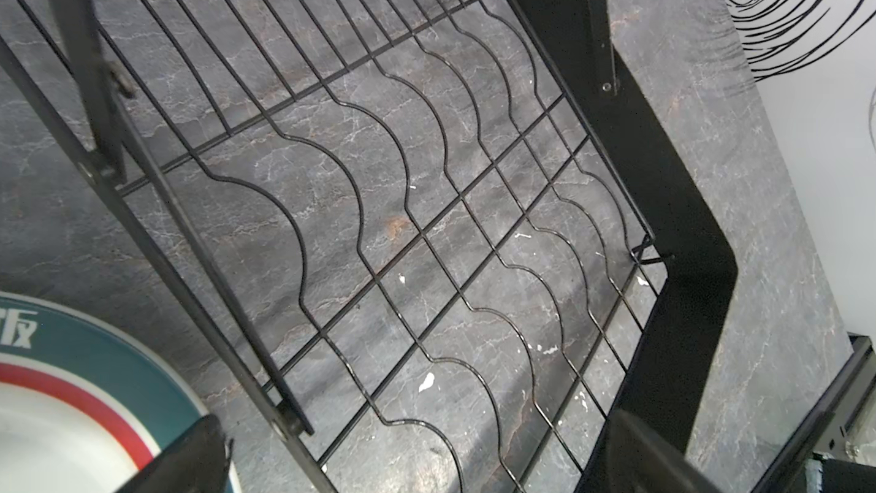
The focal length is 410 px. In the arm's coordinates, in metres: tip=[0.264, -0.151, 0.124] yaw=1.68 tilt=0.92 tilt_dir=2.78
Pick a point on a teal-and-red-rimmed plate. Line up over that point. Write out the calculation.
Teal-and-red-rimmed plate: pixel (4, 408)
Spot straight below the gripper: (292, 384)
Offset right in the picture: about -0.098 m
Offset up in the picture: about -0.002 m
Picture right, in the arm's axes = (cos(yaw), sin(yaw)) = (cos(1.68), sin(1.68)) = (-0.109, 0.994)
Picture up, in the arm's axes = (-sin(yaw), cos(yaw)) = (-0.994, -0.109)
Move = offset right * picture right + offset up * picture up = -0.098 * (-0.109, 0.994) + (-0.002) * (-0.994, -0.109) = (0.013, -0.097) m
Target = tip + move = (0.264, -0.151) + (0.013, -0.097) = (0.277, -0.248) m
Length of the move = sqrt(0.013^2 + (-0.097)^2) = 0.098 m
Lined up before the move (within 0.02 m)? 0.098 >= 0.02, so no
